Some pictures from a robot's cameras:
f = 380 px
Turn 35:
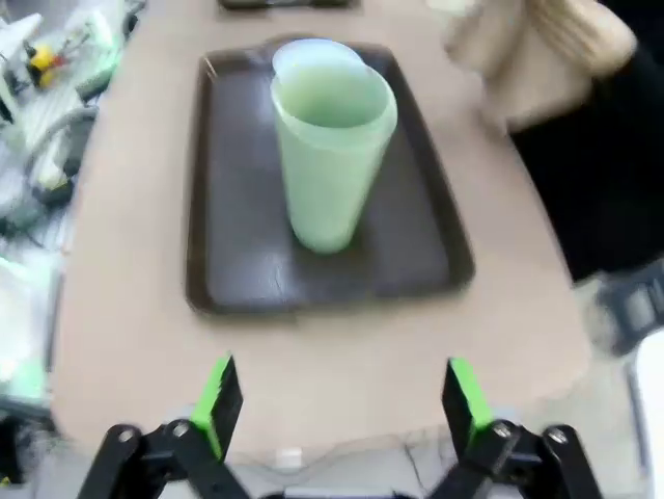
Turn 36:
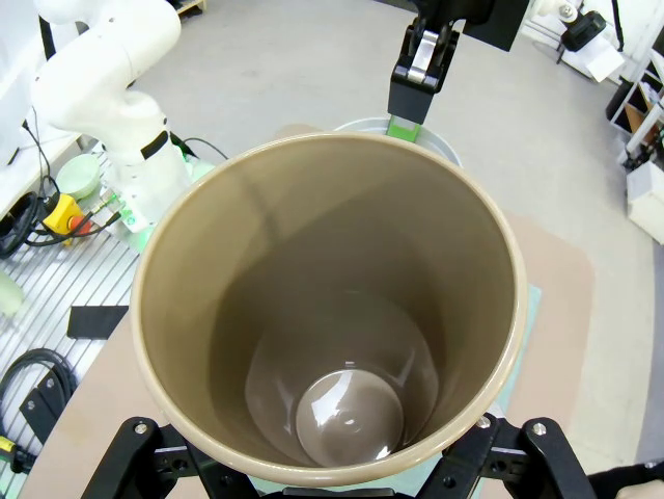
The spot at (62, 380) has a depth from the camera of 496 mm.
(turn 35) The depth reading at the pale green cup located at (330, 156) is 256 mm.
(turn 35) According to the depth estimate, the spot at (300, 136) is 246 mm from the camera.
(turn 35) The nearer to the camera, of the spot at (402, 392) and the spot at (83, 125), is the spot at (402, 392).
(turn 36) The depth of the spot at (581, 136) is 2098 mm.
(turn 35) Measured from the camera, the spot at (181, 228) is 377 mm away.
